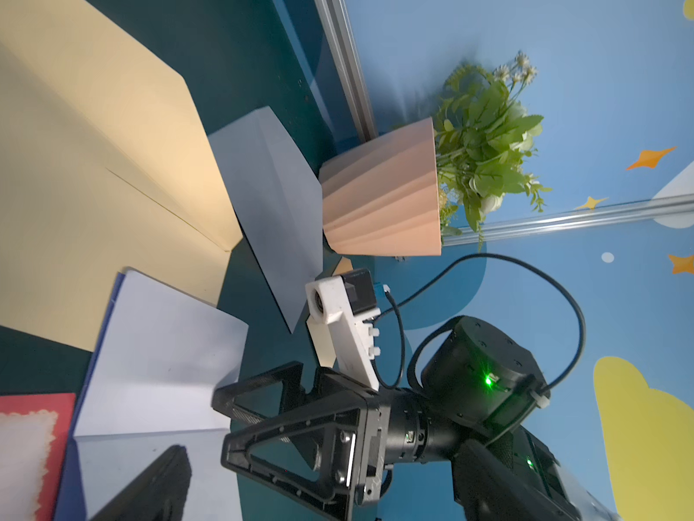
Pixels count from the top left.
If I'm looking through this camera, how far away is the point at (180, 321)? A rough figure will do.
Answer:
19 cm
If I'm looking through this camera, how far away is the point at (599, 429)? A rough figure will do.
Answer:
65 cm
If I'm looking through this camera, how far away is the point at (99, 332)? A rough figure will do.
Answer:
14 cm
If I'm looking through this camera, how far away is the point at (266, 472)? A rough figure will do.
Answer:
16 cm
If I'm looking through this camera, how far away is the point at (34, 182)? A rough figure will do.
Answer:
12 cm
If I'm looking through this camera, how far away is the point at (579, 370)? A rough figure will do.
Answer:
69 cm
